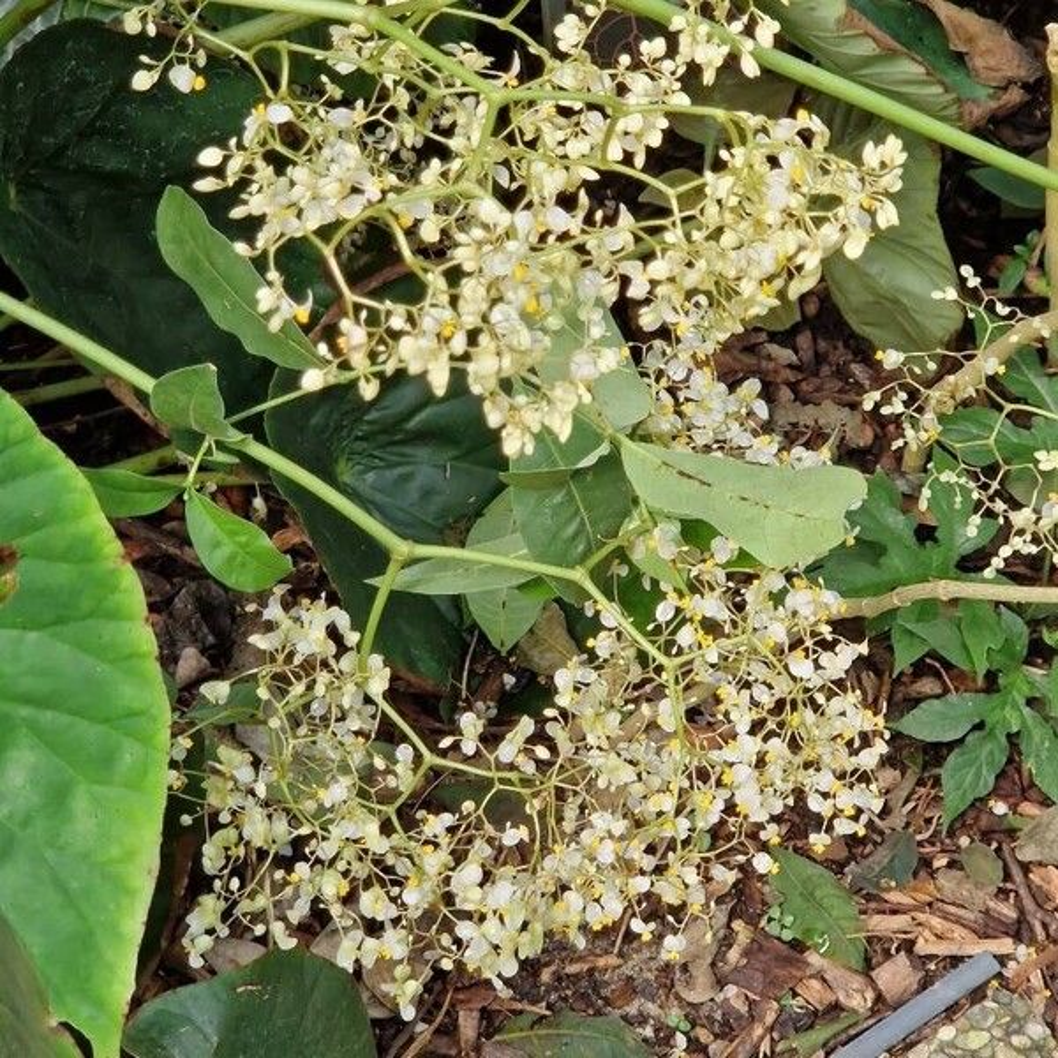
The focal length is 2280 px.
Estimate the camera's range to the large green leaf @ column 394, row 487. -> 79.6 cm
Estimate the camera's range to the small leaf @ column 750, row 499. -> 65.7 cm
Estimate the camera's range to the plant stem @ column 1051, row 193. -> 84.6 cm
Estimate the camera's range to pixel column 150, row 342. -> 75.6 cm
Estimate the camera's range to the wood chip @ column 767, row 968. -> 82.8 cm
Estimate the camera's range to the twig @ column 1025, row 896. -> 83.9 cm
